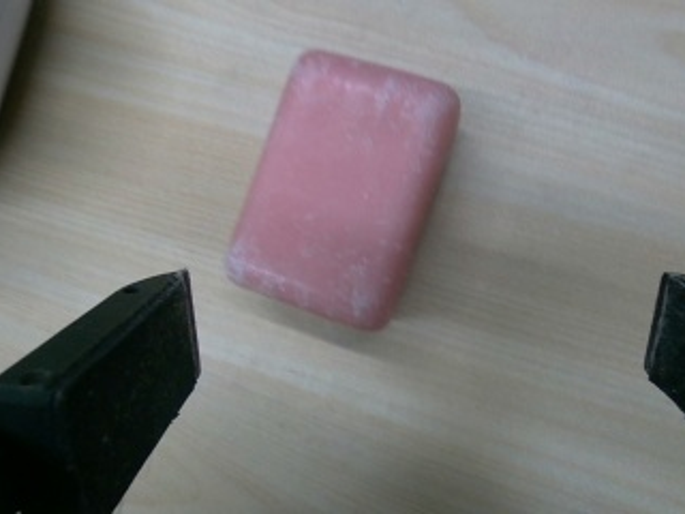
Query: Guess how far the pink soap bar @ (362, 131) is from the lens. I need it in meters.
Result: It's about 0.134 m away.
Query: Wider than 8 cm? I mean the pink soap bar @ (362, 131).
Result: no
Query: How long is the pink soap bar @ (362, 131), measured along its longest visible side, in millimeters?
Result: It measures roughly 74 mm.
